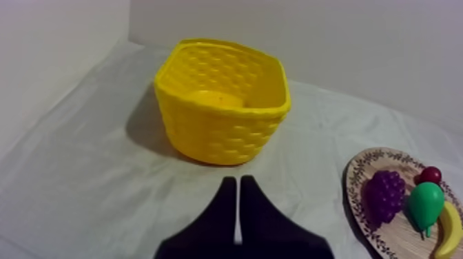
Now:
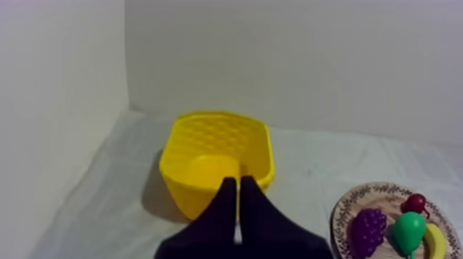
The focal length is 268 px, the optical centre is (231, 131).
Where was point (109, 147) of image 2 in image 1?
[99, 73]
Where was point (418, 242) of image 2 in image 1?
[435, 218]
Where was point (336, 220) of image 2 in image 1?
[349, 178]
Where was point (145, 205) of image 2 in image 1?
[129, 133]
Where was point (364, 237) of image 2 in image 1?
[384, 199]
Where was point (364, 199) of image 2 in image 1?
[377, 162]
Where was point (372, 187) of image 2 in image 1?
[386, 153]
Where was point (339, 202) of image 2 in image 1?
[352, 160]
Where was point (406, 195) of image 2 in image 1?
[420, 168]
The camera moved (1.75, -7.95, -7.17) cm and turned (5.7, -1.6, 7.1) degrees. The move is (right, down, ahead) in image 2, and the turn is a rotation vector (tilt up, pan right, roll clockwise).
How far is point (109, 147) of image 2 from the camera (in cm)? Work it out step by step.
Match in image 1: (99, 73)
Lens distortion: too large to triangulate
Estimated depth ≈ 62.6 cm
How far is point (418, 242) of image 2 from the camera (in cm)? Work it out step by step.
Match in image 1: (435, 218)
Lens distortion: too large to triangulate
Estimated depth ≈ 38.4 cm
